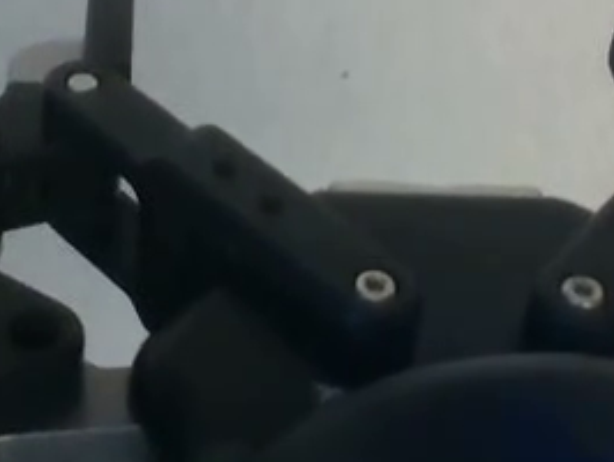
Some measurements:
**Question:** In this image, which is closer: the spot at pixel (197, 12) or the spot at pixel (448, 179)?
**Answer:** spot at pixel (197, 12)

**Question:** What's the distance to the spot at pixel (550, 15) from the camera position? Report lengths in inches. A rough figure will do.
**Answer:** 21

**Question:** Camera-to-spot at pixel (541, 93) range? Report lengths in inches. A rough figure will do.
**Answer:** 22

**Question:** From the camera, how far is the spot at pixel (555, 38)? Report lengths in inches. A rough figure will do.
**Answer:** 21

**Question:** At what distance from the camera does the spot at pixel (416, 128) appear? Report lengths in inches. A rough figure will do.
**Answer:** 22

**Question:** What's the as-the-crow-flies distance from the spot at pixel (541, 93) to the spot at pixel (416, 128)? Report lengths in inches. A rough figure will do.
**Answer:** 2

